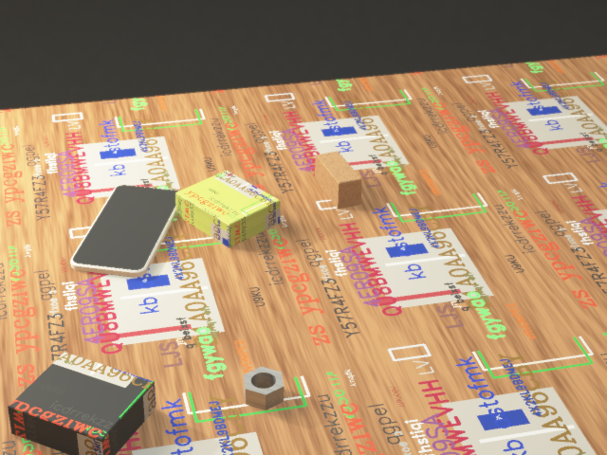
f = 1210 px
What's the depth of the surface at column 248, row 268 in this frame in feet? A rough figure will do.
4 feet, roughly.

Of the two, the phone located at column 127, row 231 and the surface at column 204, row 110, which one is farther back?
The surface at column 204, row 110 sits farther back.

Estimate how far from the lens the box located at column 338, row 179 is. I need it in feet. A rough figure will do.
Somewhere near 4 feet.

